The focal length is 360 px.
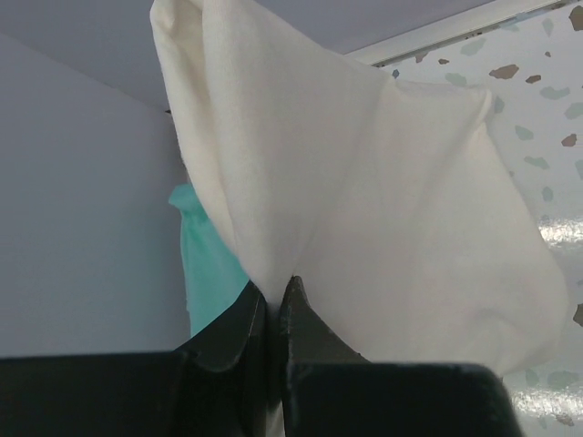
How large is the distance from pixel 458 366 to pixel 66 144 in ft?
1.272

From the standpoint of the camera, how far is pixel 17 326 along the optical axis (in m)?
0.272

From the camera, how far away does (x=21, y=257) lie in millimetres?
282

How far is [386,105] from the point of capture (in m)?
0.270

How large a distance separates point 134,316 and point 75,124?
0.658ft

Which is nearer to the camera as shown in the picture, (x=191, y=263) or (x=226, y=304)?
(x=226, y=304)

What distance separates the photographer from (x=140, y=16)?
29.1 cm

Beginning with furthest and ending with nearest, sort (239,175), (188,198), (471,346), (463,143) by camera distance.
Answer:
1. (188,198)
2. (463,143)
3. (471,346)
4. (239,175)

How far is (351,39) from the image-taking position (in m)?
0.342

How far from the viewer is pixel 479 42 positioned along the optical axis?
0.996 feet

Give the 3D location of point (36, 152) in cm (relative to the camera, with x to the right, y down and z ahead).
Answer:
(-22.7, -6.0, 30.5)

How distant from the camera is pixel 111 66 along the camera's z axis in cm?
35.3

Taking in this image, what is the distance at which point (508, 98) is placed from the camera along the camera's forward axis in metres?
0.291

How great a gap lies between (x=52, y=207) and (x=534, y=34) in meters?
0.434

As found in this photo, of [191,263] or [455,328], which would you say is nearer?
[455,328]

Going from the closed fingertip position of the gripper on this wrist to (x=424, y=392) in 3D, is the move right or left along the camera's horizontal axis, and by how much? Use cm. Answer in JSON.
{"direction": "right", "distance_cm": 1.9}

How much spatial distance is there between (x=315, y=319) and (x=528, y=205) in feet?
0.858

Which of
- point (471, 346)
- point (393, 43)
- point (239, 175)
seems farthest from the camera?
point (393, 43)

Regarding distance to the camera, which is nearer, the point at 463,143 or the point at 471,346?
the point at 471,346

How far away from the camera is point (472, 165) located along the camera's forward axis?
0.288 meters

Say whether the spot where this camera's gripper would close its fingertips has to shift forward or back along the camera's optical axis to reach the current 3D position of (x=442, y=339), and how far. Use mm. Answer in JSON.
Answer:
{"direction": "forward", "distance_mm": 118}

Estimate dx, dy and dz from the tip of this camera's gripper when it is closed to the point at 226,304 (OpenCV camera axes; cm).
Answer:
(-6.5, 6.1, 21.7)

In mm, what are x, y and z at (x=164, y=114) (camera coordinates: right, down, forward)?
(-172, -139, 457)

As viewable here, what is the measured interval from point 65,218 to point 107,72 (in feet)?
0.514

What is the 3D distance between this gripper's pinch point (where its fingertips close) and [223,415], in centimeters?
9.5

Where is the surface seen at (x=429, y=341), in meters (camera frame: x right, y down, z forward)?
(0.099, 0.090, 0.264)

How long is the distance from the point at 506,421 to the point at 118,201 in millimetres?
402
